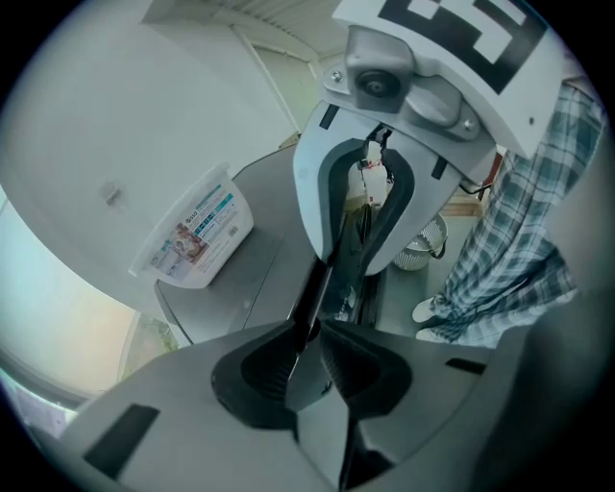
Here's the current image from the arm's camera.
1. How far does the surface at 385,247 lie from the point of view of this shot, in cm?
9.0
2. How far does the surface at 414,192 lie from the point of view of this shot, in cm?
6.9
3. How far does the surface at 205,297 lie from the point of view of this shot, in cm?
16.9
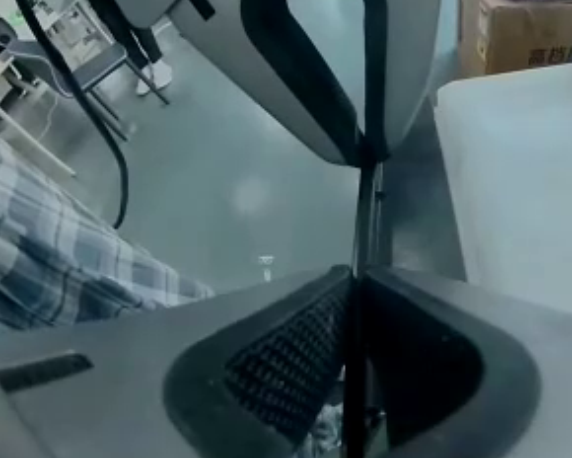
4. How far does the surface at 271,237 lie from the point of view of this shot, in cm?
124.5
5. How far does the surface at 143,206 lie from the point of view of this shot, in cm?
158.0
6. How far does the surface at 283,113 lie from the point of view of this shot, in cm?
11.2
